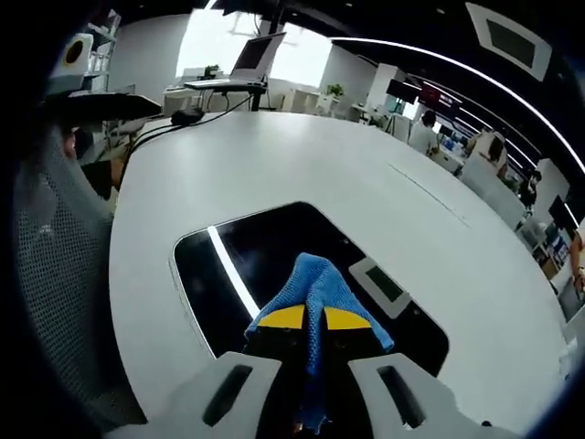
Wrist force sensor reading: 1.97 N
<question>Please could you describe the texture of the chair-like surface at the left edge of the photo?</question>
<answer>It has a fine, dark mesh texture.</answer>
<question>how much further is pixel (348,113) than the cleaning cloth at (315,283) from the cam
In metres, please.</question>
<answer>roughly 3.325 m</answer>
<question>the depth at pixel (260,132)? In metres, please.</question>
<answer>roughly 0.422 m</answer>
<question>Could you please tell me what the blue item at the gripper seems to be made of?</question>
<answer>Soft fabric</answer>
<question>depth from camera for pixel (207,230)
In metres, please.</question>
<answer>roughly 0.162 m</answer>
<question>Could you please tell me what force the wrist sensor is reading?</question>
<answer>1.97 N</answer>
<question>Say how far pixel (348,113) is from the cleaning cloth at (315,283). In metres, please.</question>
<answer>roughly 4.120 m</answer>
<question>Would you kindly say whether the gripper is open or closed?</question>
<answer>The gripper is closed, pinching the blue item between its fingertips.</answer>
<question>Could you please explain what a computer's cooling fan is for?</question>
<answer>It moves air through the computer to carry heat away from its parts.</answer>
